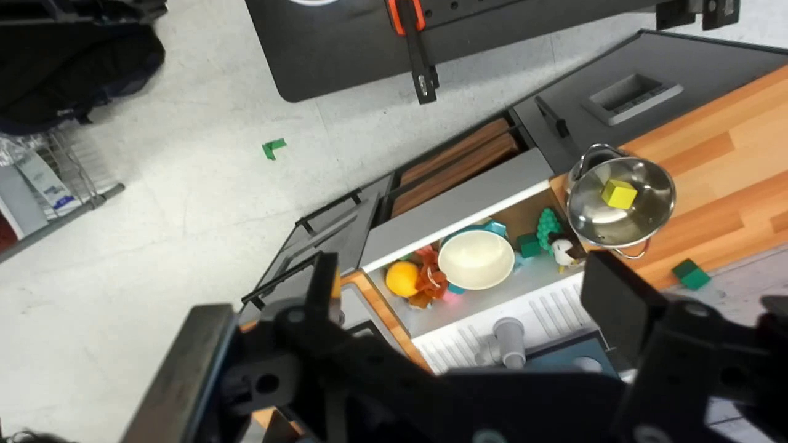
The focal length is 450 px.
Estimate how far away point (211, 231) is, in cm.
145.7
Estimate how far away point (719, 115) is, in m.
0.599
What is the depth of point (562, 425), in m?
0.084
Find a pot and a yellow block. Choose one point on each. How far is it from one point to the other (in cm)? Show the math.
Pot: at (614, 228), depth ≈ 65.6 cm
Yellow block: at (619, 194), depth ≈ 64.2 cm
Offset across the image ≈ 4.8 cm
Depth offset = 65.6 - 64.2 = 1.4 cm
Total distance = √(offset across the image² + depth offset²) = √(4.8² + 1.4²) = 5.0 cm
